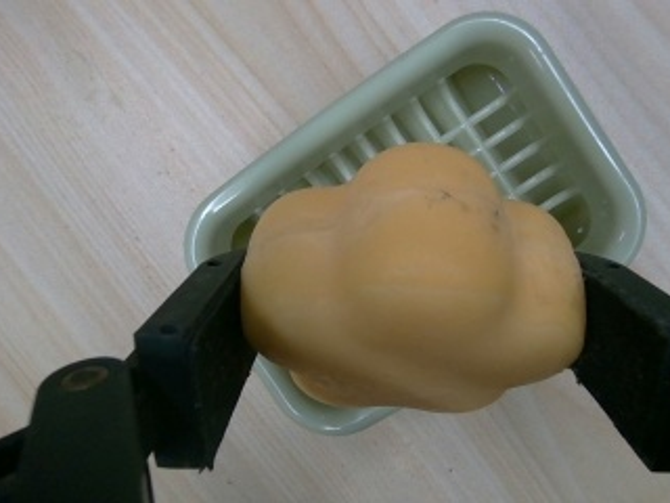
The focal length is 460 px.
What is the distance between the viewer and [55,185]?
0.181 m

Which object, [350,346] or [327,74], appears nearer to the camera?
[350,346]

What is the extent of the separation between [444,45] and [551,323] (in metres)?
0.088

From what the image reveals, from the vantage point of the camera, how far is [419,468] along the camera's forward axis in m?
0.169

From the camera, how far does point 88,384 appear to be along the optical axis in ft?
0.215

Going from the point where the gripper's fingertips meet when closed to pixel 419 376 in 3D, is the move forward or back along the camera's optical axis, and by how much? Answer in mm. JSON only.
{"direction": "back", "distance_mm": 39}

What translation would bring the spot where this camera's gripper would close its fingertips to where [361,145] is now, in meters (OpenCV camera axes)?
(-0.008, -0.040, 0.031)

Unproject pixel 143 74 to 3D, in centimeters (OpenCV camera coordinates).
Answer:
(-7.0, -6.5, 17.1)

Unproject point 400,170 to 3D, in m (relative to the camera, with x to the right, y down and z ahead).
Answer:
(0.011, -0.013, 0.071)

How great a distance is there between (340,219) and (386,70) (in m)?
0.072

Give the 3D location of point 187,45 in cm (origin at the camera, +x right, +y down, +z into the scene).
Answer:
(-5.3, -7.5, 16.8)

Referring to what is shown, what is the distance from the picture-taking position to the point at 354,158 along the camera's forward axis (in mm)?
144

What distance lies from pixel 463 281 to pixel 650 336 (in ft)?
0.100

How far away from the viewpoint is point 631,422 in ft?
0.232

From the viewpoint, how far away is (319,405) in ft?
0.462

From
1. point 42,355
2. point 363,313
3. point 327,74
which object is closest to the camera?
point 363,313

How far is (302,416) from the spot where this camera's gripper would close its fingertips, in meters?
0.058

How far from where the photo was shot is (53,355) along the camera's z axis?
0.618ft

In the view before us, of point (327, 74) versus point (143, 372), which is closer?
point (143, 372)

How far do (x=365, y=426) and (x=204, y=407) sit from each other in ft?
0.264

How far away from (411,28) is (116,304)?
150mm

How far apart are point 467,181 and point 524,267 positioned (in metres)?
0.018

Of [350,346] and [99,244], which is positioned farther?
[99,244]

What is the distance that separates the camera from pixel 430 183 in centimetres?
6.9

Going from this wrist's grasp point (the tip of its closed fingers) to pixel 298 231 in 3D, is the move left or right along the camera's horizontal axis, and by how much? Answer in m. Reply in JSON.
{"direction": "left", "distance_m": 0.023}

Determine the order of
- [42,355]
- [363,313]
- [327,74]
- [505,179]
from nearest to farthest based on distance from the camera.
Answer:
[363,313], [505,179], [327,74], [42,355]

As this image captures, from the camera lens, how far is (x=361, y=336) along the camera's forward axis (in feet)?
0.232
